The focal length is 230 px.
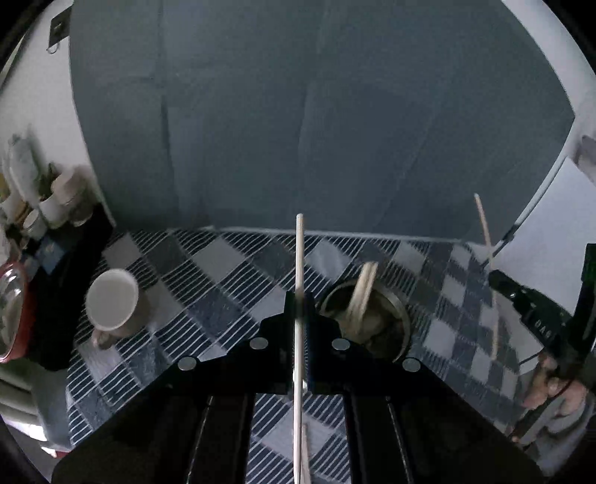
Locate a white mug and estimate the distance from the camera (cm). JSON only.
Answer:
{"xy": [112, 305], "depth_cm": 25.5}

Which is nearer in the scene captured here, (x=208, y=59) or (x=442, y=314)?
(x=208, y=59)

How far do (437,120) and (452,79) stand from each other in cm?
8.1

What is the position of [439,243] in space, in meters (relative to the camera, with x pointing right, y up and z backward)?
(0.398, -0.002, -0.554)

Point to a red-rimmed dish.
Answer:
(11, 309)

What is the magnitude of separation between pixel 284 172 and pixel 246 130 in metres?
0.096

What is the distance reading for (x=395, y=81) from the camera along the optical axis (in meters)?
0.242

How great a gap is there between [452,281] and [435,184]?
262 mm

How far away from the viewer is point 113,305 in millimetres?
256

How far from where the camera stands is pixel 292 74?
0.235 metres

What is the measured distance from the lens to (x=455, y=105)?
0.853 feet

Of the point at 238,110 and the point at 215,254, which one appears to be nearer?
the point at 238,110

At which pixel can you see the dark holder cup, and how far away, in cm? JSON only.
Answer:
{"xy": [367, 322], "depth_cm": 24.0}

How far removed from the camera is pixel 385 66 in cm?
22.5

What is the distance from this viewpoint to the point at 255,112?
10.80 inches

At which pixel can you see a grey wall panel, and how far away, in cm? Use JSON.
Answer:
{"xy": [298, 112], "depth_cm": 28.0}

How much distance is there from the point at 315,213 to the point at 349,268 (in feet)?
0.423

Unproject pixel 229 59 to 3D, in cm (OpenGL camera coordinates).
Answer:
(-8.5, 22.9, -20.9)

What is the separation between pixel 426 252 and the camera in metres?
0.525

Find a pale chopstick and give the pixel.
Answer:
[299, 257]

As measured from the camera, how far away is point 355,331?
234 mm

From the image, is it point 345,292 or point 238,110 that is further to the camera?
point 238,110
